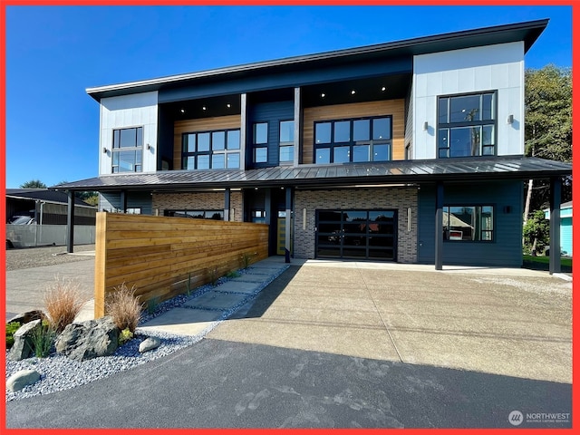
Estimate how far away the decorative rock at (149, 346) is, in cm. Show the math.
Edges: (138, 348), (160, 340)
Real size ≈ 30.4 cm
Size in pixels = √((160 - 138)² + (348 - 340)²) = 23 px
Focal length ≈ 240 px
Distance from the camera = focal length × real size / size in pixels = 240 × 30.4 / 23 = 317.2 cm
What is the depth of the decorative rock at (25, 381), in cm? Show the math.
Edges: (6, 387), (38, 372)
Real size ≈ 36.2 cm
Size in pixels = √((38 - 6)² + (387 - 372)²) = 35 px
Distance from the camera = focal length × real size / size in pixels = 240 × 36.2 / 35 = 248.2 cm
